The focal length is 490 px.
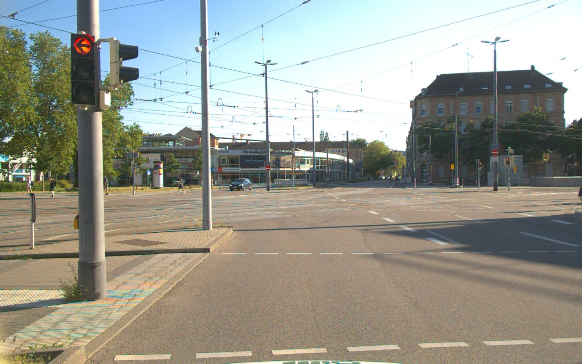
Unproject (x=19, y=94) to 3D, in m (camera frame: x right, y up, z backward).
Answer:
(-30.93, 9.03, -54.83)

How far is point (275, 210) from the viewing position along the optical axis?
2341cm

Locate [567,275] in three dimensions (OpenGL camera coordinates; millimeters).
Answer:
(4559, -1545, -8197)

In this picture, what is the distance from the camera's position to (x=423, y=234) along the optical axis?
561 inches

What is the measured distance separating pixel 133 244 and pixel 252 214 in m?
10.2

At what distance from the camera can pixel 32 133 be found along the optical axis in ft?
218

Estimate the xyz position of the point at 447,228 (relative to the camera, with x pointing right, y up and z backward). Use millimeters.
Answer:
(4959, -1532, -15987)

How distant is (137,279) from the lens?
24.3 feet

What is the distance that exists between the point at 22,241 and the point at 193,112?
1791cm

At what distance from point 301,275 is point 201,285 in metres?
1.72

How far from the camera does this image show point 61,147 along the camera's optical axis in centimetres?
6290

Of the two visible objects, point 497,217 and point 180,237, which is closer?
point 180,237

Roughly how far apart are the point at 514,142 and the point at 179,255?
258 feet

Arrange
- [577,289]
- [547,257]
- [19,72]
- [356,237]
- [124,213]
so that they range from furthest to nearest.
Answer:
[19,72] → [124,213] → [356,237] → [547,257] → [577,289]

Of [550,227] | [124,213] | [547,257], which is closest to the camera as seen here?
[547,257]

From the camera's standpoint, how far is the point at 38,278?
7695 millimetres

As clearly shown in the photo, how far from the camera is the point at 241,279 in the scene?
757 centimetres

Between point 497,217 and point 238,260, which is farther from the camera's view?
point 497,217

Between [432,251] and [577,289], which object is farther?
[432,251]

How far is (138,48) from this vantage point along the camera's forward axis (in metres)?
6.22

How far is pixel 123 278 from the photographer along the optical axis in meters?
7.56

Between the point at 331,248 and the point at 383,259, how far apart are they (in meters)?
1.71

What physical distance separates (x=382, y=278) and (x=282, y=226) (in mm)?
8303
